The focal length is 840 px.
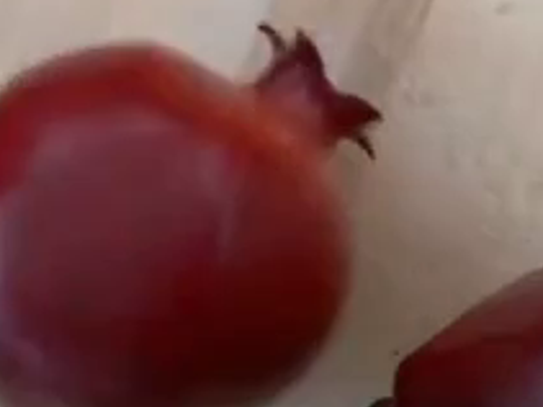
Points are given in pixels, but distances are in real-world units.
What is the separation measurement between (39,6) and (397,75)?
61mm

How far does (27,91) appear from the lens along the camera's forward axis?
109mm

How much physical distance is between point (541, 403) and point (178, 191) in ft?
0.160

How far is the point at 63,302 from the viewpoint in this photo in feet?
0.350

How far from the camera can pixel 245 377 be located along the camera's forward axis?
10.7 centimetres

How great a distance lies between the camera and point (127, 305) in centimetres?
10.6

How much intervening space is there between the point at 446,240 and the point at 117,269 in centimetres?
5.0

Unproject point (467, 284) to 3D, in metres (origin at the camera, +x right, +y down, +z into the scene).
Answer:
(0.030, 0.012, 0.127)

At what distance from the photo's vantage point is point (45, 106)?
106 millimetres

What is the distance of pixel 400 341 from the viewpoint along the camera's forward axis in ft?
0.423

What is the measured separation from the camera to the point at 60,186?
10.5 centimetres

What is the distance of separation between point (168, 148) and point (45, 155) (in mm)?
13

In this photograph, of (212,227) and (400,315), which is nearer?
(212,227)

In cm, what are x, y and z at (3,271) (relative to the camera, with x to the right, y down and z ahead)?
(-3.0, 0.8, 10.8)

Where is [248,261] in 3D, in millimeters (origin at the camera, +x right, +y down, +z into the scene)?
(-2, 7, 105)

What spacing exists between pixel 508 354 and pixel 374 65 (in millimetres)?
64

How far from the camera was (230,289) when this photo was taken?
105 millimetres

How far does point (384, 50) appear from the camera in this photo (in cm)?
13.5

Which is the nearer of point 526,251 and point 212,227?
point 212,227

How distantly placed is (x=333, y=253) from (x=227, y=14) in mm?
51
